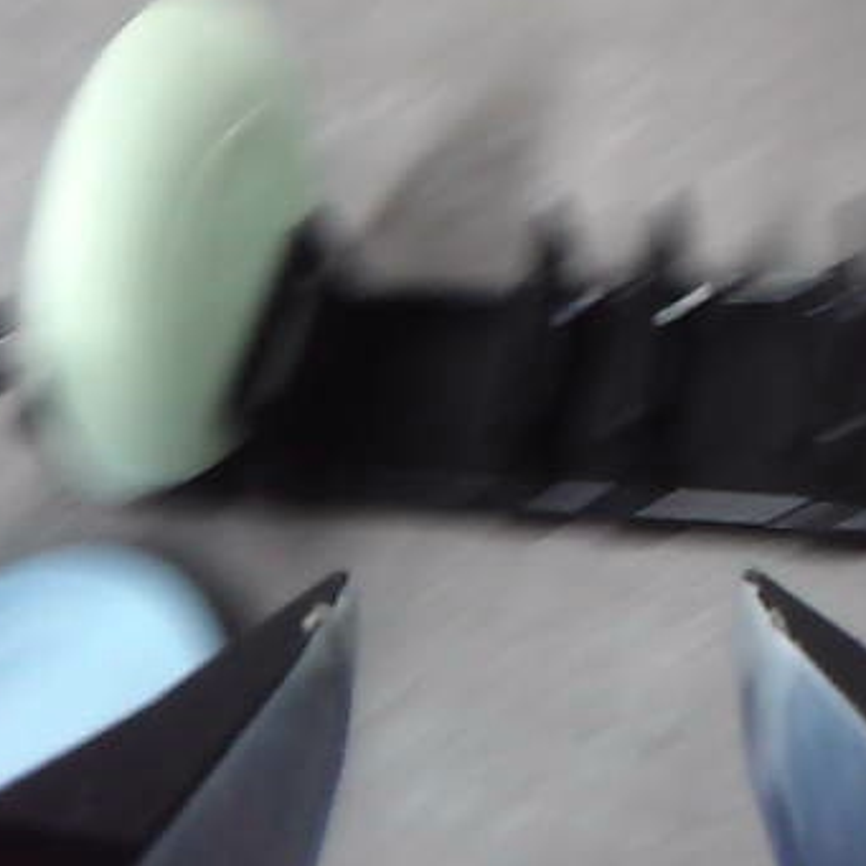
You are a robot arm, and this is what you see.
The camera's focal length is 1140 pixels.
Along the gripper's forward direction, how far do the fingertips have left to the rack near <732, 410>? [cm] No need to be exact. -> Estimated 30 centimeters.
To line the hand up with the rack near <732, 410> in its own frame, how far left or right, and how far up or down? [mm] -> The gripper should go 73 millimeters to the right and 100 millimeters down.
